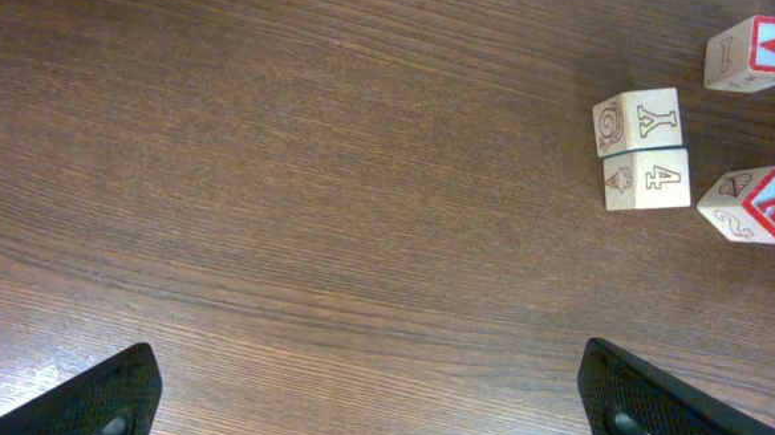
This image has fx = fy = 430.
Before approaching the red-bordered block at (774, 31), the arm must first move 21.1 centimetres to the right and 5.9 centimetres up.
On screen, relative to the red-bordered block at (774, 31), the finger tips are lower.
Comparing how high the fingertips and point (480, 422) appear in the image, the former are higher.
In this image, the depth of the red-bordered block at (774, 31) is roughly 22.4 centimetres.
